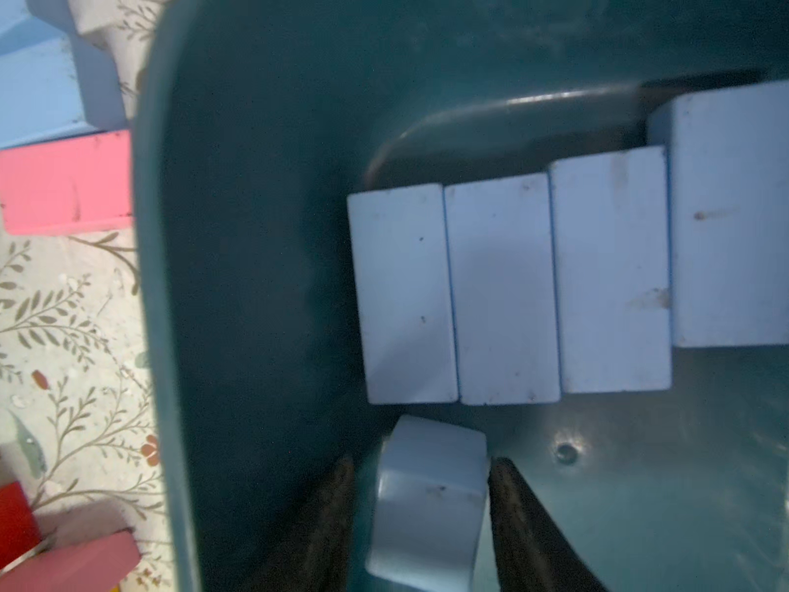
Measured along the approach axis, the fingertips are short of the pink block at (x=65, y=188) by 56 mm.
The z-distance from the camera to the long blue brick at (x=42, y=93) is 116 mm.
For the TCP to aim directly at the pink block at (x=65, y=188), the required in-plane correction is 128 mm to the left and 66 mm up.
In the camera picture, the vertical way to aim at the long blue brick at (x=42, y=93) is up.
Seen from the wrist camera, the long blue brick at (x=42, y=93) is offset from the fingertips by 134 mm to the left.
